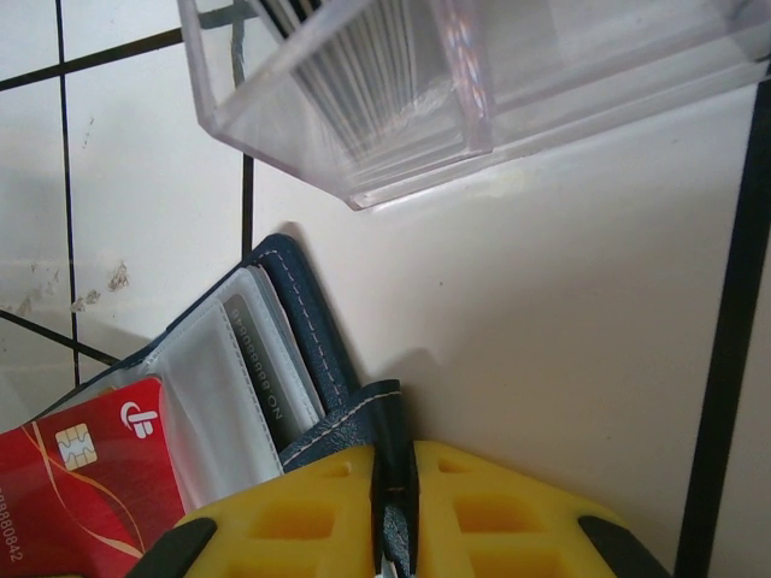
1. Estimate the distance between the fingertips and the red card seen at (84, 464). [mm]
It's 92 millimeters.
